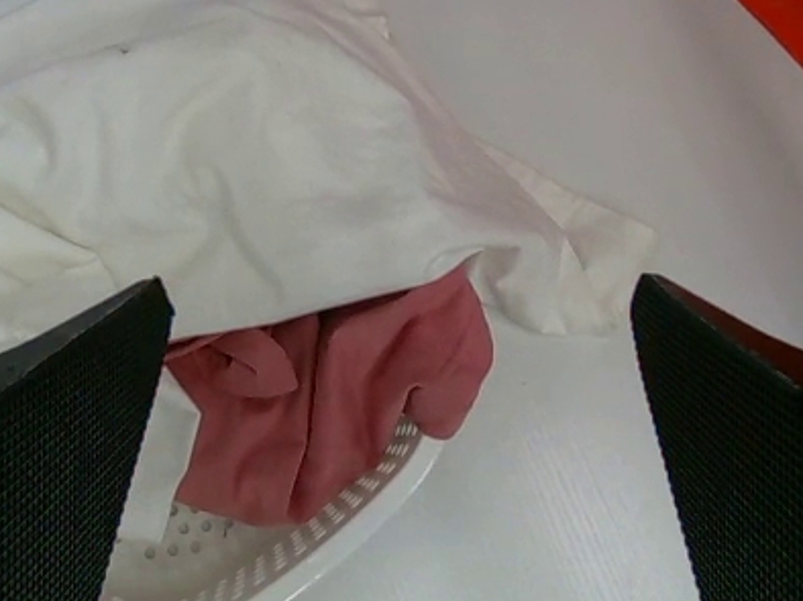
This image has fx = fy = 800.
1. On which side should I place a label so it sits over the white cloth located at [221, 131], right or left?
Left.
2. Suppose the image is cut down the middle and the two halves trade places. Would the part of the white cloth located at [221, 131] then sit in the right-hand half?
Yes.
